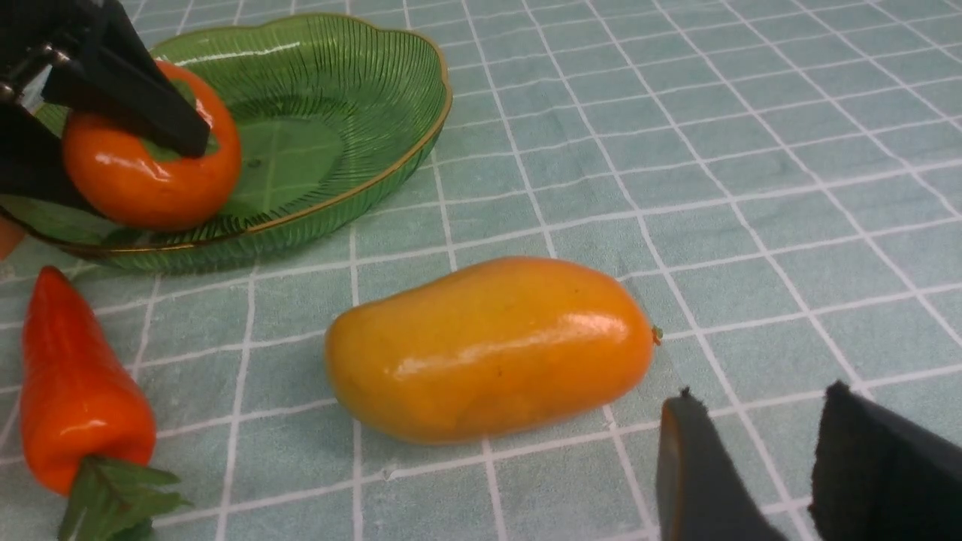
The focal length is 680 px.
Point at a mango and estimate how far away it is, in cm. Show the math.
Position in the image: (502, 348)
Opposite edges: (334, 393), (640, 309)
Size in the image = √((640 - 334)² + (393 - 309)²) = 317 px
Real size ≈ 11.2 cm
Distance from the camera = focal length × real size / size in the image = 680 × 11.2 / 317 = 24.0 cm
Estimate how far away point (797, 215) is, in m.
0.33
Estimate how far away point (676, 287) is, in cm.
30.3
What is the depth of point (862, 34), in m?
0.46
